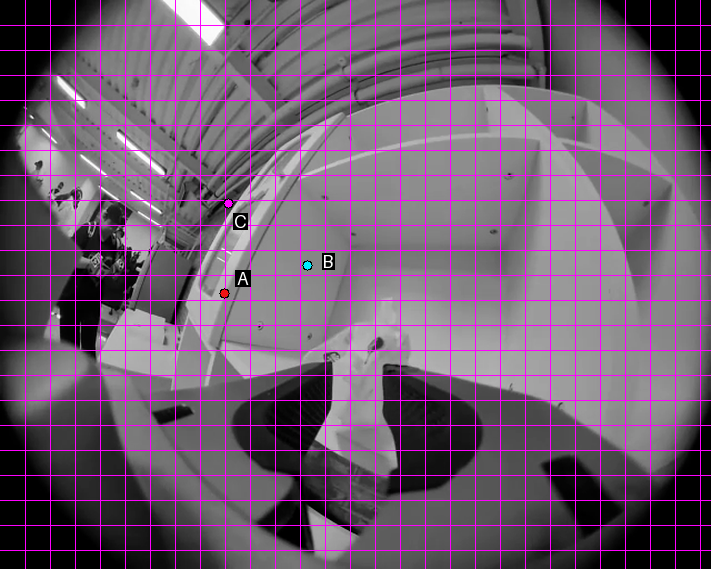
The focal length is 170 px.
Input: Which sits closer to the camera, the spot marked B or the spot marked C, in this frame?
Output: the spot marked B
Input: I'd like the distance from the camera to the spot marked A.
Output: 0.204 metres
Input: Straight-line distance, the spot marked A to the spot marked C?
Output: 2.953 metres
